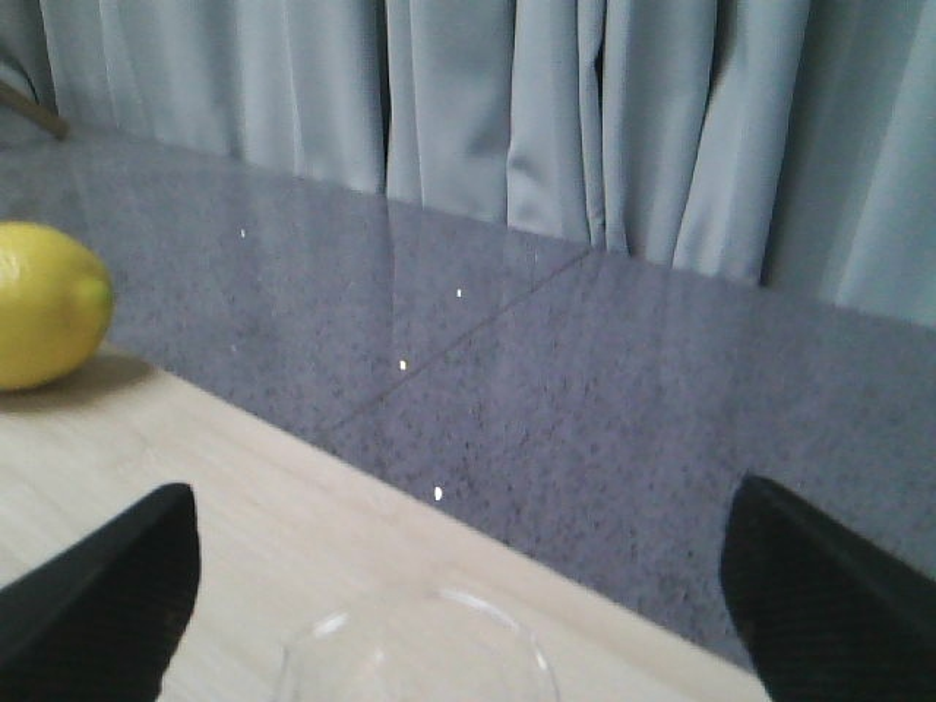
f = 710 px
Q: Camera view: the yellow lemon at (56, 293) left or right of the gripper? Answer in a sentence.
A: With respect to the fingers, the yellow lemon at (56, 293) is located on the left.
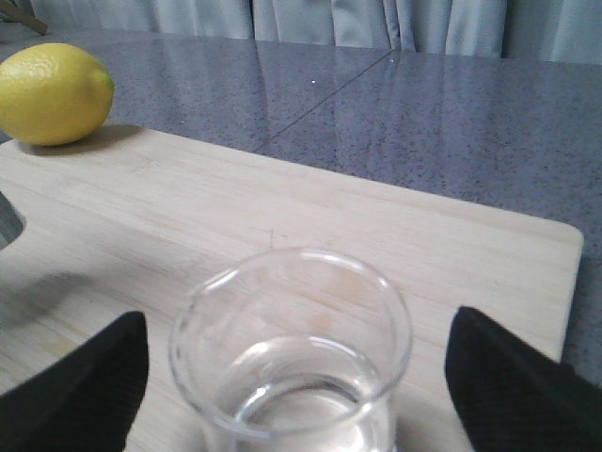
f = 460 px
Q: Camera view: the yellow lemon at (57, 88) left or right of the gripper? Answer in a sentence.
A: With respect to the fingers, the yellow lemon at (57, 88) is located on the left.
